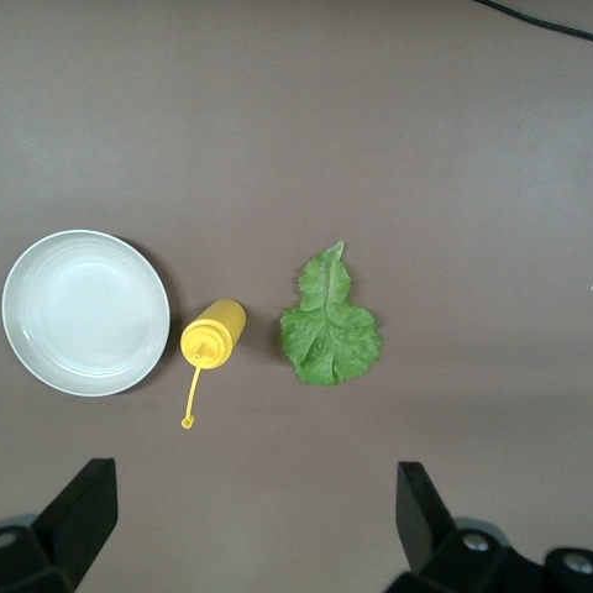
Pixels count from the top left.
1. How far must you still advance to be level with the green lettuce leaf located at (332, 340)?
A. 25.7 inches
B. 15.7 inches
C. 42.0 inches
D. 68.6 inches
B
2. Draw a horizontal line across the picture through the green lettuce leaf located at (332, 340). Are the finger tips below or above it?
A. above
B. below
B
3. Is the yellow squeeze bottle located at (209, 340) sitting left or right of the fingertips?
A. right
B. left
B
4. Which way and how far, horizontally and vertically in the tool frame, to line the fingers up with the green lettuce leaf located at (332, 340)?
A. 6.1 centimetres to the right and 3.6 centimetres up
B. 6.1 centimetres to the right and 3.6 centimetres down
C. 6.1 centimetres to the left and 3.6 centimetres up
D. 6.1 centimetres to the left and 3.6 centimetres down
B
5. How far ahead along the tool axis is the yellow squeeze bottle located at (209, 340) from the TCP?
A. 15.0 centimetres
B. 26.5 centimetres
B
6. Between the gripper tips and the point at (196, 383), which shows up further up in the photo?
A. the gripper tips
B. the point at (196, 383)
B
